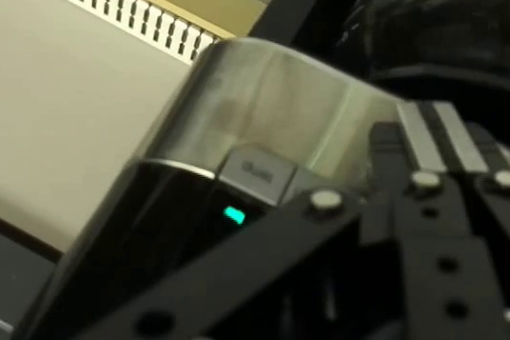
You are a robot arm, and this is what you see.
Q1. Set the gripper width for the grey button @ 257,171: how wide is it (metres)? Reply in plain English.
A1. The real width of the grey button @ 257,171 is roughly 0.016 m.

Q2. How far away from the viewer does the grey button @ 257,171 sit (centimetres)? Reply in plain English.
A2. Looking through the camera, the grey button @ 257,171 is about 16.7 cm away.

